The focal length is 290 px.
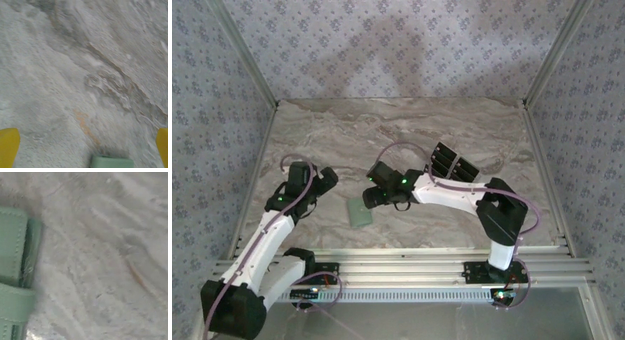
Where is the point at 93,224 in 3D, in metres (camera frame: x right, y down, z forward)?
(0.005, -0.019, 0.170)

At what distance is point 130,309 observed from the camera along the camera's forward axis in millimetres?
169

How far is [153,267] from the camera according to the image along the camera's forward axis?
0.542ft

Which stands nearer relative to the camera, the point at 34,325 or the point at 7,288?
the point at 7,288

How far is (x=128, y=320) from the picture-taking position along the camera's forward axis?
16.9cm

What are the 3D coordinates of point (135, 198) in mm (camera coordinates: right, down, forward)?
(29, -33, 165)

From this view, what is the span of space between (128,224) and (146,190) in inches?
0.84

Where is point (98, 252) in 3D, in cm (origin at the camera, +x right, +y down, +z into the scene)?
(0.8, -0.2, 17.0)

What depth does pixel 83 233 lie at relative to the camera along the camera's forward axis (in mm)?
171

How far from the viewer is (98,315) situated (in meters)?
0.172

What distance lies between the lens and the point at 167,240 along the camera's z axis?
0.535 feet

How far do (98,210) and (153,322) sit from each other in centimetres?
7.1

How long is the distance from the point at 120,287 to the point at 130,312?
0.051ft

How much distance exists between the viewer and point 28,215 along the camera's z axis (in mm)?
173

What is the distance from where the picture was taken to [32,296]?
165 mm

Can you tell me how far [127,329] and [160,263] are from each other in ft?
0.139

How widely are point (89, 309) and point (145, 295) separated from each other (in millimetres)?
34

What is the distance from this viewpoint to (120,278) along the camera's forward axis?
16.9cm
